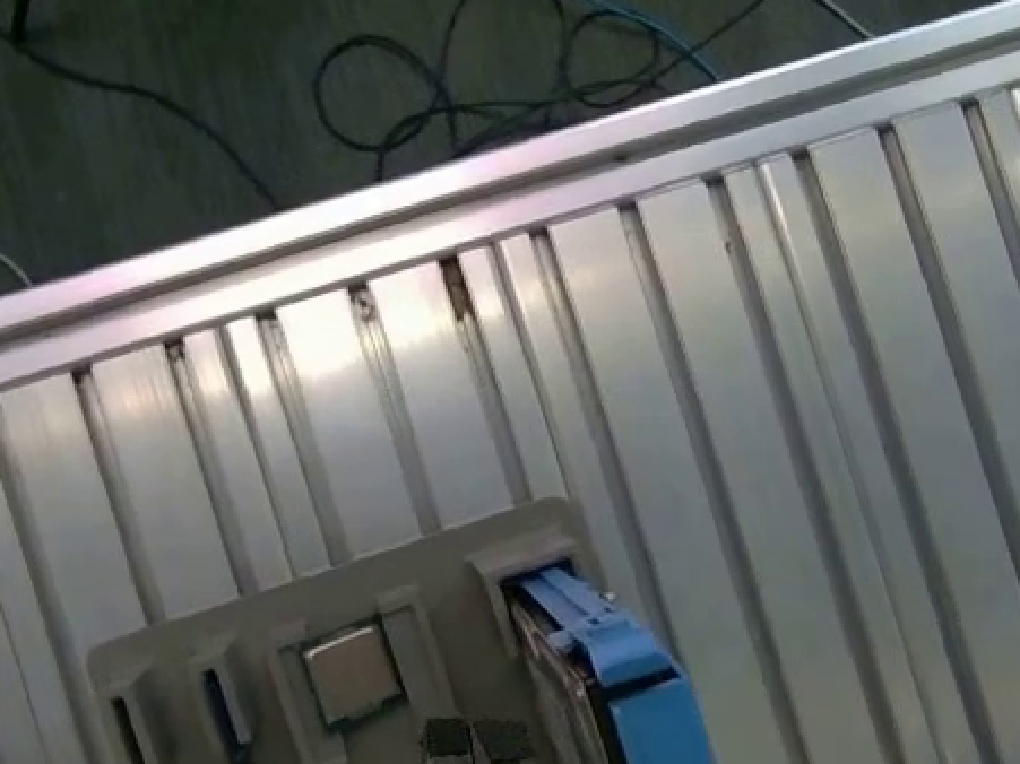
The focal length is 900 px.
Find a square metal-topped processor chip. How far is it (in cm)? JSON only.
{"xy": [353, 672], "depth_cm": 35.5}
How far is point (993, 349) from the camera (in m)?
0.386
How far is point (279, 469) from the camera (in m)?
0.374
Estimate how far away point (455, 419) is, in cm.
37.7
